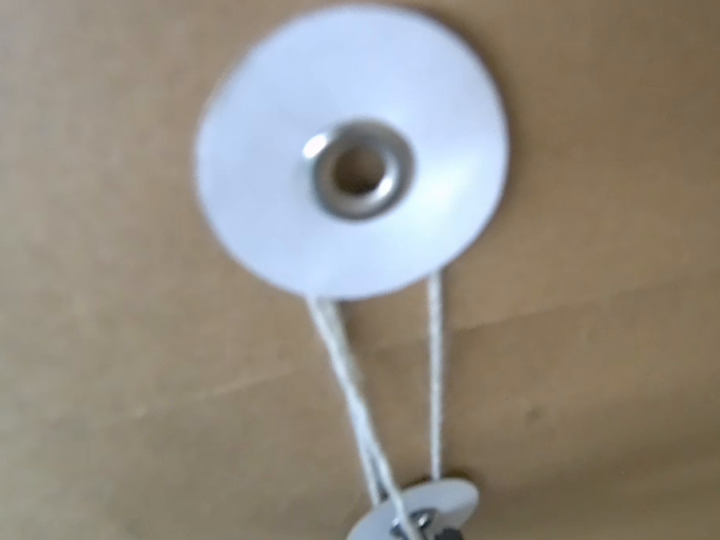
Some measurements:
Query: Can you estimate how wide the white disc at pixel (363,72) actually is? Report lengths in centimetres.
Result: 3.0cm
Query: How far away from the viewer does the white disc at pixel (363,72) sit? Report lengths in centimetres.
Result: 4.8cm
